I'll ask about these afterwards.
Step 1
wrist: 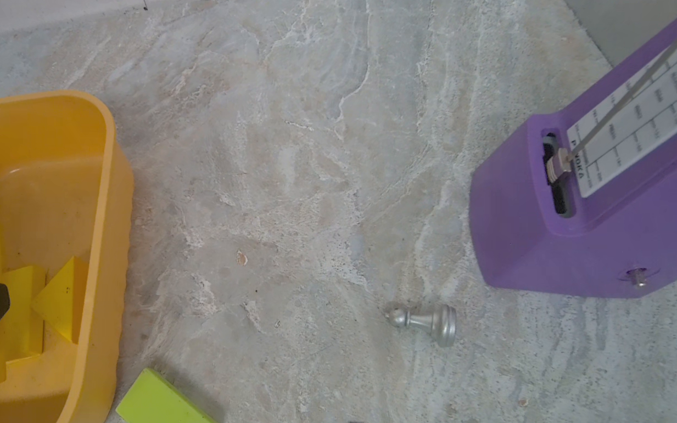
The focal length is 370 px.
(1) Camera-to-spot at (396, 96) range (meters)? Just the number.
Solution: 0.351
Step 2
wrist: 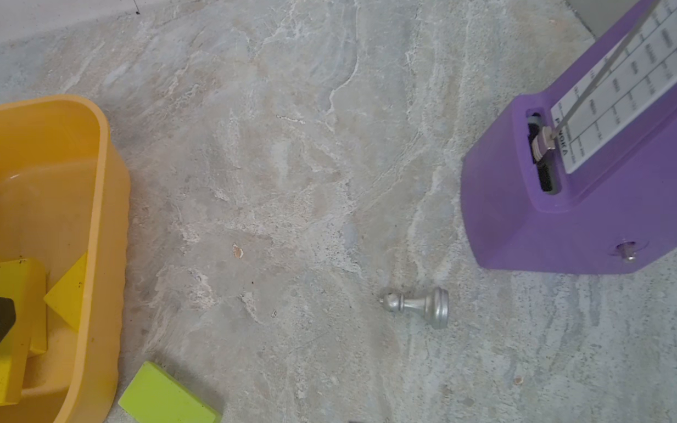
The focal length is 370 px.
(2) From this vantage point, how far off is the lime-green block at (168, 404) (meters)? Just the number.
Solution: 0.214
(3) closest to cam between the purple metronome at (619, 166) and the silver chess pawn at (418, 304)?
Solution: purple metronome
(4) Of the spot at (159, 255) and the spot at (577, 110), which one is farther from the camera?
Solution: spot at (159, 255)
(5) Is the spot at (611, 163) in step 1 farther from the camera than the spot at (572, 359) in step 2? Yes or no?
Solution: No.
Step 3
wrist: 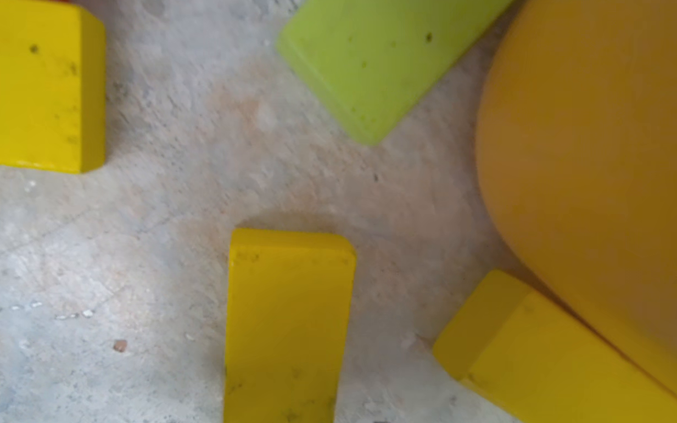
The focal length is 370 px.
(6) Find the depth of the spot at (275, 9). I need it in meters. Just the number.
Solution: 0.086
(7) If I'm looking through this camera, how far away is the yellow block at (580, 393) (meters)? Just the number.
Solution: 0.113
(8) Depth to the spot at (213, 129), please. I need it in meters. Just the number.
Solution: 0.087
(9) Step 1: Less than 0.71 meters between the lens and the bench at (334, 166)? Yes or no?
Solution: Yes.
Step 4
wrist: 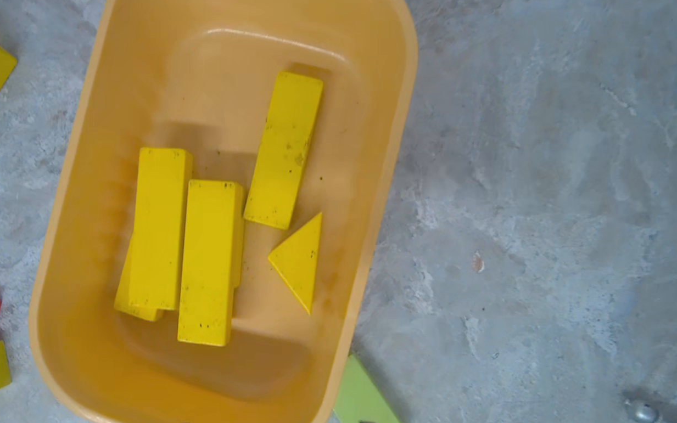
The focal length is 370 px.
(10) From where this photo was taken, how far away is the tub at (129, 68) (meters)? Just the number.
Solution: 0.205
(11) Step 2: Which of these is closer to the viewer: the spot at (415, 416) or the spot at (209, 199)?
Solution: spot at (415, 416)
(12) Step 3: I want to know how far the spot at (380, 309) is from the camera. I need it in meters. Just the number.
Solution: 0.109
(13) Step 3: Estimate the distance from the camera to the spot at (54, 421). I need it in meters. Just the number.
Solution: 0.092
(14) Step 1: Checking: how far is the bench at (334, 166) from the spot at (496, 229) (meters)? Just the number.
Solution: 0.126
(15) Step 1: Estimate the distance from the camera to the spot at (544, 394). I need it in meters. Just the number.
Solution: 0.249
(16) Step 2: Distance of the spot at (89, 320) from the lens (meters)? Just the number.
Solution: 0.184
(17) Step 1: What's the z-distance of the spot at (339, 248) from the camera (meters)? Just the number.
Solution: 0.281
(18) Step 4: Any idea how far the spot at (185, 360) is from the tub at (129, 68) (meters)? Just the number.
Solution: 0.176
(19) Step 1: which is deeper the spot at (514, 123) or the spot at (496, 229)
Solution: spot at (514, 123)
